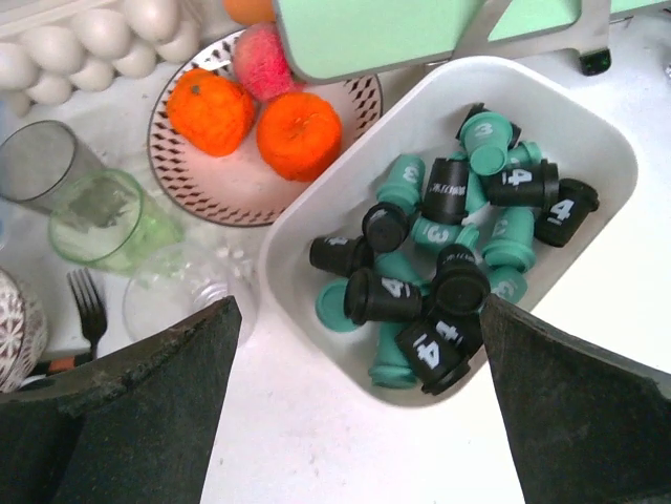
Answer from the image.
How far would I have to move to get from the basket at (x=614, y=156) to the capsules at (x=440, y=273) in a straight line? Approx. 5.7 inches
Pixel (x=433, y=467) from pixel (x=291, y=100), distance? Approx. 11.1 inches
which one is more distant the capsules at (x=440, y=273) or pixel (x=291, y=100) Pixel (x=291, y=100)
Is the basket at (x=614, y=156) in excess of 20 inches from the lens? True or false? False
